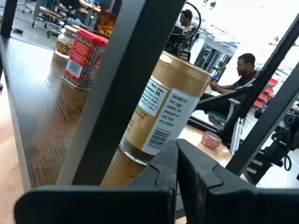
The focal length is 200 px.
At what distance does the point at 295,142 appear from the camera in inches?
30.43

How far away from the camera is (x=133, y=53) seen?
82 millimetres

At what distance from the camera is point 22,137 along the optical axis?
0.596 ft

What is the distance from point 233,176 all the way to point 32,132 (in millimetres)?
189

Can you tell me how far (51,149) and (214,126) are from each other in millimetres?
750

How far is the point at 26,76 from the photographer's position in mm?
290

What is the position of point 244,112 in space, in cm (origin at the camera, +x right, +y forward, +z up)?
(36.4, 75.7, -0.4)

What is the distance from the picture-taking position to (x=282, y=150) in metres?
0.812

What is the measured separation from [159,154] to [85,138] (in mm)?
34

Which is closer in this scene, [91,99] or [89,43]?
[91,99]

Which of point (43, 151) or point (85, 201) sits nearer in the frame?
point (85, 201)

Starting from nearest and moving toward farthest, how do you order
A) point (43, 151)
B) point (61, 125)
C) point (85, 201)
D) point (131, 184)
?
point (85, 201), point (131, 184), point (43, 151), point (61, 125)

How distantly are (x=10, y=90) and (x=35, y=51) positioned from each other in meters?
0.201

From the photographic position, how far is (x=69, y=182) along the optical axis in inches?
3.95

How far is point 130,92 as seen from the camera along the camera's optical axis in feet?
0.292

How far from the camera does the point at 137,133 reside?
20.9cm

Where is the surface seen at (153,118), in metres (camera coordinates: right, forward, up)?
(0.004, 0.198, -0.006)
